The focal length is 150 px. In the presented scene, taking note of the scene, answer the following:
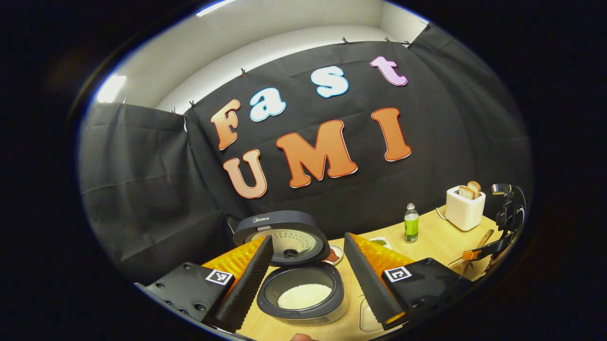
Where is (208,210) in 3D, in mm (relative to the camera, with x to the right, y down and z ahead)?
(-687, 304, 920)

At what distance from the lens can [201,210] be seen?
85.0 cm

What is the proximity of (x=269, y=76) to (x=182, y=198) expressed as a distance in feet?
3.482

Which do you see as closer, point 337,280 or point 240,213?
point 337,280

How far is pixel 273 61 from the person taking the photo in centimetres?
77.2

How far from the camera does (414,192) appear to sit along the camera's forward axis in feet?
2.123

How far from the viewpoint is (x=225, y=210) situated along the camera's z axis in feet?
3.434

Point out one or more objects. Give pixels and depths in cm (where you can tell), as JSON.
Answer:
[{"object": "open rice cooker", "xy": [303, 293]}, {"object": "wooden table", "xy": [427, 246]}, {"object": "green bottle", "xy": [411, 223], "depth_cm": 44.8}, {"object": "toaster", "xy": [464, 206]}, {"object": "clear container", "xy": [367, 318]}]

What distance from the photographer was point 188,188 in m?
0.824

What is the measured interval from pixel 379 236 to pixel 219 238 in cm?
104.1

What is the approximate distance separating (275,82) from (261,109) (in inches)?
9.08

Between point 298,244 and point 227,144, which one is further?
point 227,144

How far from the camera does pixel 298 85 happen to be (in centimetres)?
74.8

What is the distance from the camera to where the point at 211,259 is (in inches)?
28.51

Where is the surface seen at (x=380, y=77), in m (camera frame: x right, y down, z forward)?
(0.430, -0.607, 0.603)

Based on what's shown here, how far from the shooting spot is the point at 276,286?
1.049ft

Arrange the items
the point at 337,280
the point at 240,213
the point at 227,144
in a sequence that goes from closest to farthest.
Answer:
the point at 337,280 < the point at 227,144 < the point at 240,213

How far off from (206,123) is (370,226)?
138.8 cm
